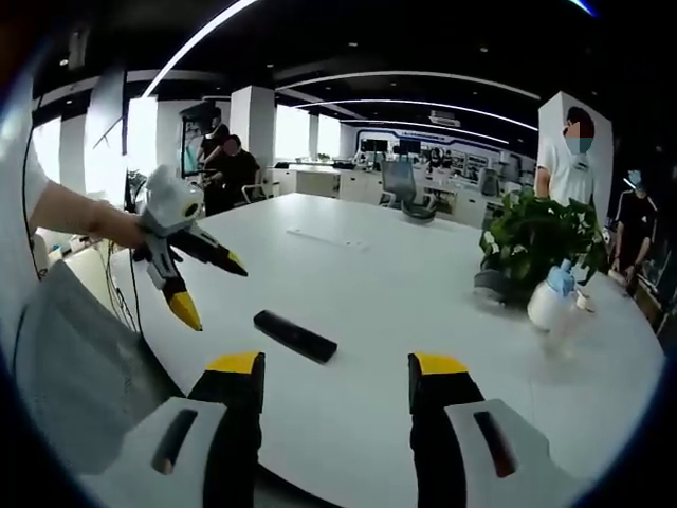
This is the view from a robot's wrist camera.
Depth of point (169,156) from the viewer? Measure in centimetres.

Its depth is about 318.3 cm.

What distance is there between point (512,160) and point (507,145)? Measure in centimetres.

roughly 60.4 cm

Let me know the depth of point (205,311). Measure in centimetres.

It's 37.6 cm away.

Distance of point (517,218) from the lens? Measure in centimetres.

Around 39.2 cm.

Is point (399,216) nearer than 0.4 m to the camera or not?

No.

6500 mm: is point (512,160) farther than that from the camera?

No.

